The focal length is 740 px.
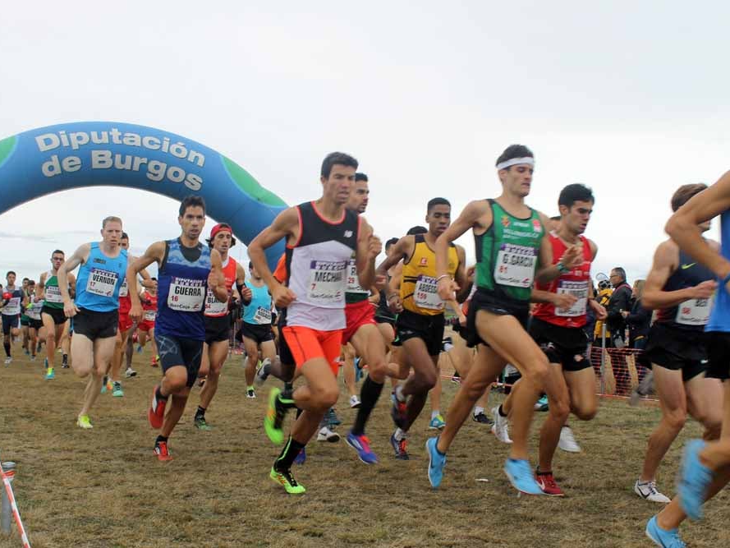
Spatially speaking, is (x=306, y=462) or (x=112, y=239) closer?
(x=306, y=462)

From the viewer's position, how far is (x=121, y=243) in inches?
371

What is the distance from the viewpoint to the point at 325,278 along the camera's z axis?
5110 millimetres

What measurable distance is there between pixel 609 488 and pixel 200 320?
368cm

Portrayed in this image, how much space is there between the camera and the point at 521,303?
5.02m

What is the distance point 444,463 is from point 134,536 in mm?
2652

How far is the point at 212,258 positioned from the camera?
22.2 ft

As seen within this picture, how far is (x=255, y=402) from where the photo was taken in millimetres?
10956

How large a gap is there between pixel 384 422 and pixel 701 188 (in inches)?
203

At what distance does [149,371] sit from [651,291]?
13417 millimetres

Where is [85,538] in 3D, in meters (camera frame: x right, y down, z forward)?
(-1.52, 1.44, 4.04)

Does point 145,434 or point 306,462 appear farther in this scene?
point 145,434

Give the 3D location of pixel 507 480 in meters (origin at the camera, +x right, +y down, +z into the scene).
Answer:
(1.12, 1.61, 5.81)

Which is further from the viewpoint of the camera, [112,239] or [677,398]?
[112,239]

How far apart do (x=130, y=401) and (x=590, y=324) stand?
7301 millimetres

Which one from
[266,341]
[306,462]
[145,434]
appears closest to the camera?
[306,462]

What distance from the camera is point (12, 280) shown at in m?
18.8

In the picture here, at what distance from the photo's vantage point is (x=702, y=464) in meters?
3.18

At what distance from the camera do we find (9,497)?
3.81 meters

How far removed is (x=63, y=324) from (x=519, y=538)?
13655 millimetres

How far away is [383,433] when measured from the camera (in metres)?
8.22

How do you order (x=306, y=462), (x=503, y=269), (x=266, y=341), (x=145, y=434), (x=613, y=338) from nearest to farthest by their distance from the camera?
(x=503, y=269) → (x=306, y=462) → (x=145, y=434) → (x=266, y=341) → (x=613, y=338)

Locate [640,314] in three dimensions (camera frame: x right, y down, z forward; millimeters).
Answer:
(3643, 532, 9799)
